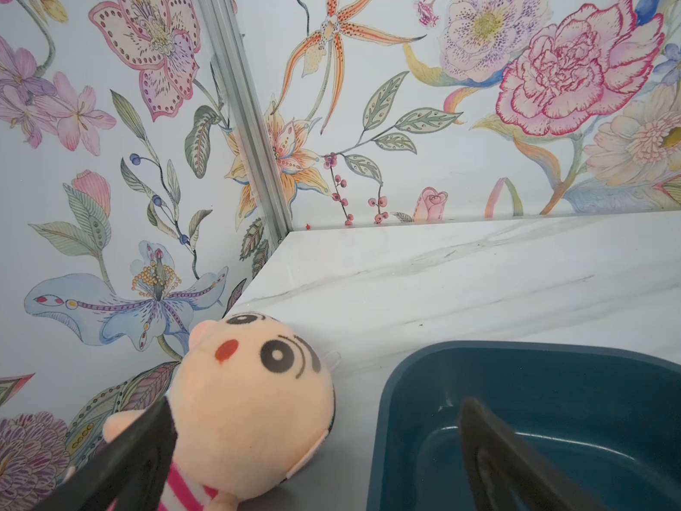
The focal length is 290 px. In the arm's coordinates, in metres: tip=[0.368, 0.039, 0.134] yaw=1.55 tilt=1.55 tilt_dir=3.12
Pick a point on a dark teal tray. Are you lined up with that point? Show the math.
Dark teal tray: pixel (629, 419)
Going straight down, the gripper lands: below the picture
Error right in the picture ≈ 0.158 m
Error up in the picture ≈ 0.038 m
Picture right, in the arm's axes = (cos(yaw), sin(yaw)) = (cos(1.55), sin(1.55)) = (0.021, 1.000)
Picture up, in the arm's axes = (-sin(yaw), cos(yaw)) = (-1.000, 0.021)
Move = error right × picture right + error up × picture up = 0.158 × (0.021, 1.000) + 0.038 × (-1.000, 0.021) = (-0.035, 0.159) m
Target = tip + move = (0.368, 0.039) + (-0.035, 0.159) = (0.333, 0.198) m
Length of the move = √((-0.035)² + 0.159²) = 0.163 m
Lined up (within 0.02 m)? 0.163 ≥ 0.02, so no
